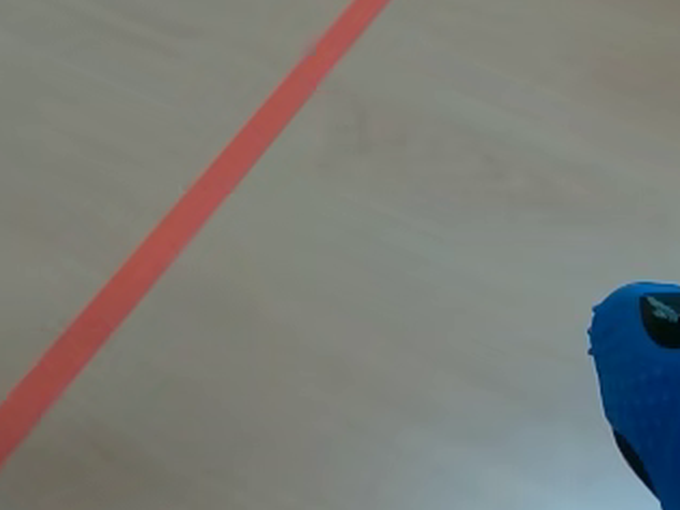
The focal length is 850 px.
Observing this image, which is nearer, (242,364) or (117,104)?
(242,364)

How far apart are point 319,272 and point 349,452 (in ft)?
0.32

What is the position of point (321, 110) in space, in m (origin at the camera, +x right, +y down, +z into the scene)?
(-0.011, -0.081, 0.483)

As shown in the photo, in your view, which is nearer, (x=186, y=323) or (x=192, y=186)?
(x=186, y=323)

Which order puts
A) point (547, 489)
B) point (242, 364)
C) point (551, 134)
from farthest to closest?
point (551, 134) → point (242, 364) → point (547, 489)

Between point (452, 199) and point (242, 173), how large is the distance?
0.11 metres

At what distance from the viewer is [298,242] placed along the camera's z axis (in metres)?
0.42

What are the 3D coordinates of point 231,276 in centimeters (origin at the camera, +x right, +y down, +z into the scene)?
(-5.3, 1.1, 41.0)

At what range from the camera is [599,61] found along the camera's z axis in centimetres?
50.6

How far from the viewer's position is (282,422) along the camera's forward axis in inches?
14.19

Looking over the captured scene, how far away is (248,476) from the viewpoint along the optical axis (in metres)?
0.34

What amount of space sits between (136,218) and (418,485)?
201 mm

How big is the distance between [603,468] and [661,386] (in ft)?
0.87

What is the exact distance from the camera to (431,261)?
414 mm

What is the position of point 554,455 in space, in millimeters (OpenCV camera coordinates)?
(89, 84, 348)

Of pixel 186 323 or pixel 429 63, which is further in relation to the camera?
pixel 429 63

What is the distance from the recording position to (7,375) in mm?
376

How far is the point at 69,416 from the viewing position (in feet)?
1.19

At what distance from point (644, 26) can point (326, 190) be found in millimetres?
236

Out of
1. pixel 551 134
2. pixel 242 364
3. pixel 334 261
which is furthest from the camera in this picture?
pixel 551 134

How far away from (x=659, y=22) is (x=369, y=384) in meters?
0.32

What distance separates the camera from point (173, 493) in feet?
1.12

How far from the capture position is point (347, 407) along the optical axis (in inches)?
14.35
